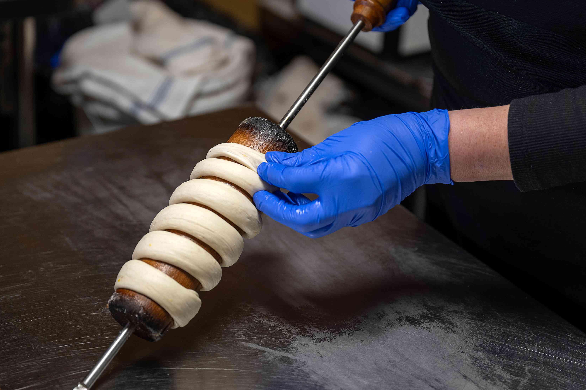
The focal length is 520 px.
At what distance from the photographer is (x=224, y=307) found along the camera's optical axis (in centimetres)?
75

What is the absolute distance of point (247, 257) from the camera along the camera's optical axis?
0.85m

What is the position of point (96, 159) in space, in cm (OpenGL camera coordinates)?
(-40, 7, -106)

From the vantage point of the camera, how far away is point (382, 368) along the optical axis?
2.16ft

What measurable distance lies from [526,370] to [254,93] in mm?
1838

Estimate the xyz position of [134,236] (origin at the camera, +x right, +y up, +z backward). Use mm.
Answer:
(-263, -69, -862)

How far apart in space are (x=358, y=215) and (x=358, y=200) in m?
0.03

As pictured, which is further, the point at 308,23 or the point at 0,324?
the point at 308,23

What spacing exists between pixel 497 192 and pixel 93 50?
1.68 m

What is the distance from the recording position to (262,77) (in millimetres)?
2413

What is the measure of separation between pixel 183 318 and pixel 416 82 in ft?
4.68

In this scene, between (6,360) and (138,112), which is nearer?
(6,360)

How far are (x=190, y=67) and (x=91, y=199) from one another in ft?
3.82

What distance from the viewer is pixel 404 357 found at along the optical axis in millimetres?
675

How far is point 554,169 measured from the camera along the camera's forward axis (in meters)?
0.66

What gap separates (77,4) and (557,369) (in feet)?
7.82

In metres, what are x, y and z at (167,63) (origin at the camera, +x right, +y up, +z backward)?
(-0.49, 0.51, -2.03)

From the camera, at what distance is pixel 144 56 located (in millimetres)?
2080

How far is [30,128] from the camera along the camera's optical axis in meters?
1.80

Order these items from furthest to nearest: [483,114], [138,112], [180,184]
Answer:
[138,112] → [180,184] → [483,114]

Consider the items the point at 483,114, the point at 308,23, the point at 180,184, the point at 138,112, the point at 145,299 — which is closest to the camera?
the point at 145,299

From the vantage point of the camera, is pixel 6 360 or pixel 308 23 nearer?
pixel 6 360

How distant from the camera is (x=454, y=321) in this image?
2.42 feet
